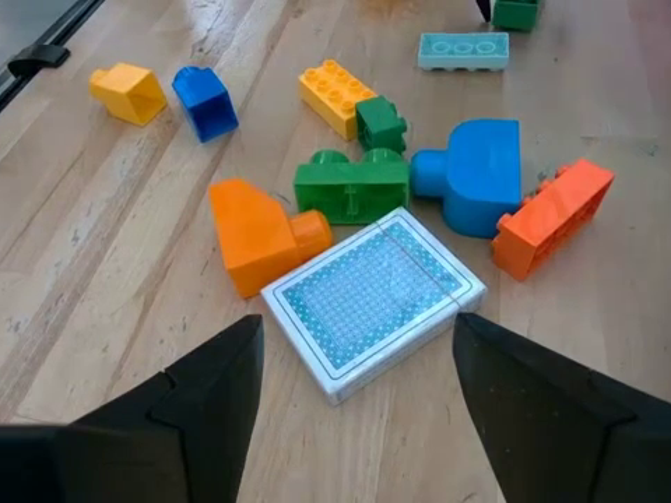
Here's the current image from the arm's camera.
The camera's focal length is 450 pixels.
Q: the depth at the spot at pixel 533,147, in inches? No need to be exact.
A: 11 inches
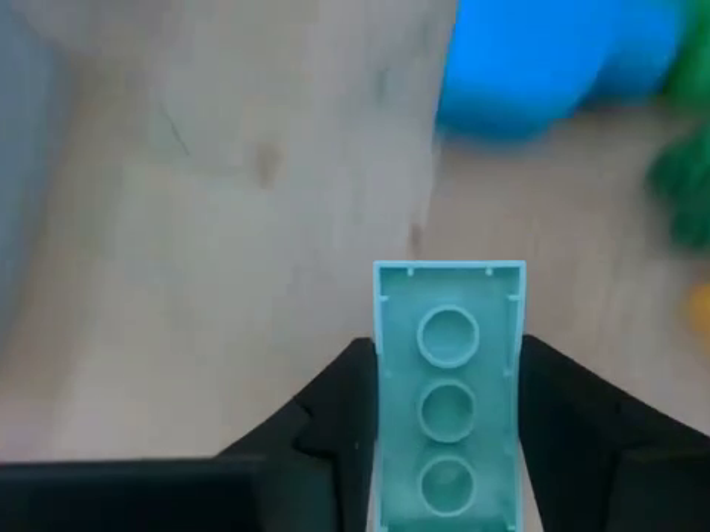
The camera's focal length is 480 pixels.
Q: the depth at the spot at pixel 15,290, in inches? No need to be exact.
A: 6 inches
